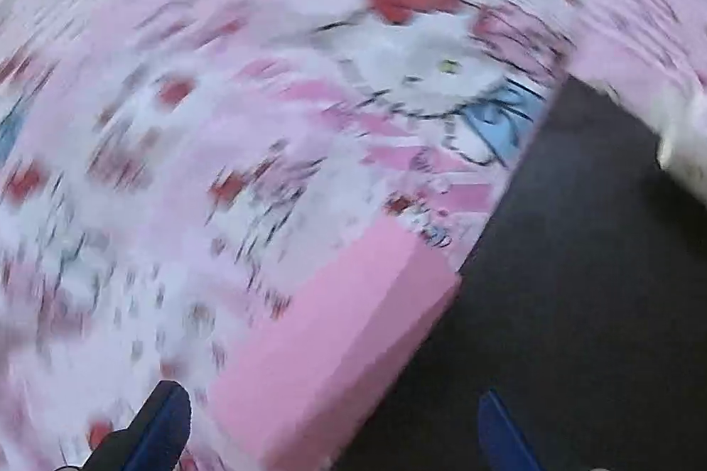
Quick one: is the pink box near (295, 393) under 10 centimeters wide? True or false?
True
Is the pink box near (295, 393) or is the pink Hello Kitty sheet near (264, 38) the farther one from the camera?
The pink Hello Kitty sheet
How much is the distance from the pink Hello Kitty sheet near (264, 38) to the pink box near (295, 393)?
21.2 centimeters
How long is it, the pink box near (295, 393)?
11.8 centimeters
